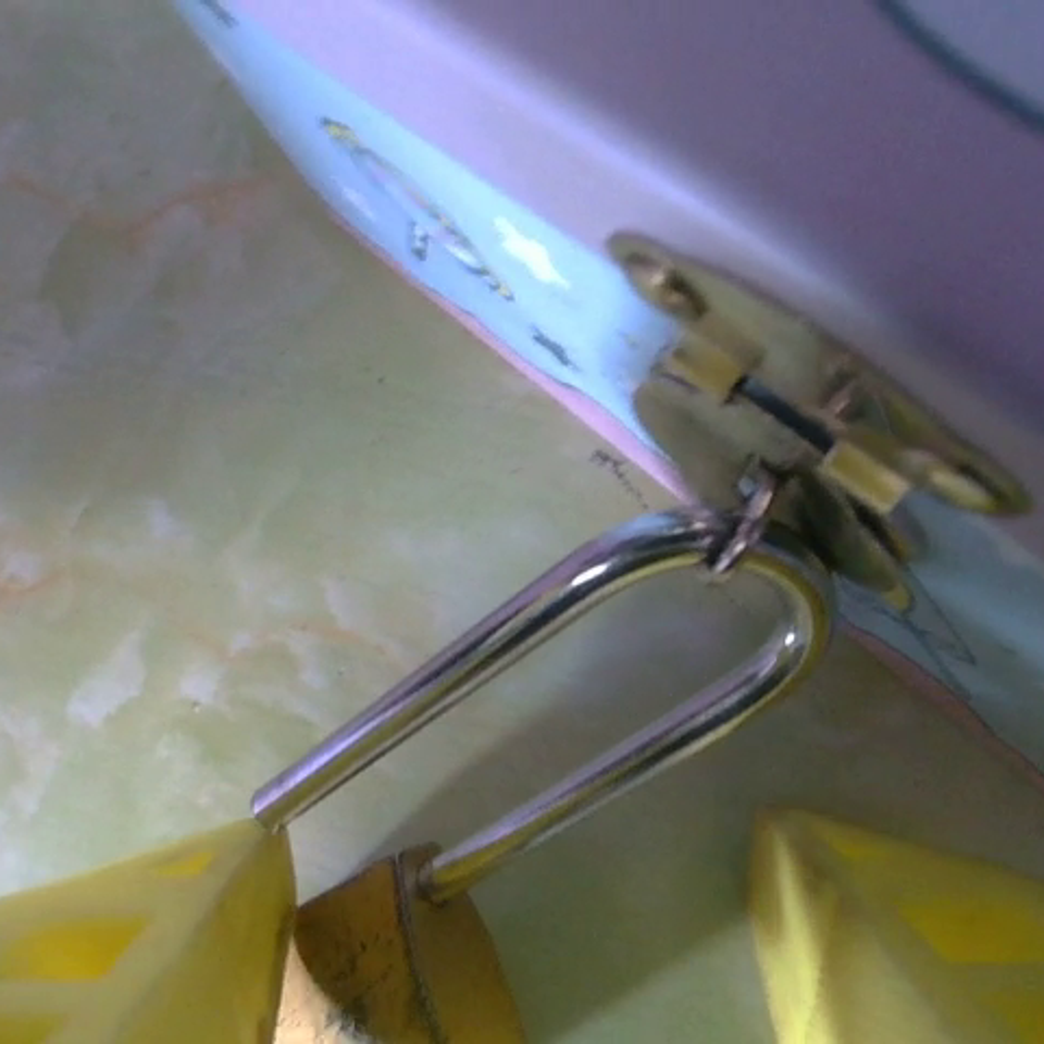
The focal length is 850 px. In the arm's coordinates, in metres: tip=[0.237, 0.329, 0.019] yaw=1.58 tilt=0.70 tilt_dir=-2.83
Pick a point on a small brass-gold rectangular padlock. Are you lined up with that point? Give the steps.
Small brass-gold rectangular padlock: pixel (401, 971)
Where the gripper would land if it went straight down: (520, 855)
Error right in the picture ≈ -0.010 m
Error up in the picture ≈ -0.010 m
Picture right, in the arm's axes = (cos(yaw), sin(yaw)) = (cos(1.58), sin(1.58)) = (-0.009, 1.000)
Picture up, in the arm's axes = (-sin(yaw), cos(yaw)) = (-1.000, -0.009)
Move = error right · picture right + error up · picture up = -0.010 · (-0.009, 1.000) + (-0.010) · (-1.000, -0.009) = (0.010, -0.010) m
Target = tip + move = (0.237, 0.329) + (0.010, -0.010) = (0.247, 0.319) m
Length of the move = √(0.010² + (-0.010)²) = 0.014 m
Lined up (within 0.02 m)? 0.014 < 0.02, so yes
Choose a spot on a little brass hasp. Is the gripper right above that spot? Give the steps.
Little brass hasp: pixel (781, 427)
Where the gripper would land if it went straight down: (520, 855)
Error right in the picture ≈ 0.028 m
Error up in the picture ≈ 0.031 m
Picture right, in the arm's axes = (cos(yaw), sin(yaw)) = (cos(1.58), sin(1.58)) = (-0.009, 1.000)
Picture up, in the arm's axes = (-sin(yaw), cos(yaw)) = (-1.000, -0.009)
Move = error right · picture right + error up · picture up = 0.028 · (-0.009, 1.000) + 0.031 · (-1.000, -0.009) = (-0.031, 0.028) m
Target = tip + move = (0.237, 0.329) + (-0.031, 0.028) = (0.206, 0.357) m
Length of the move = √((-0.031)² + 0.028²) = 0.042 m
Lined up (within 0.02 m)? 0.042 ≥ 0.02, so no
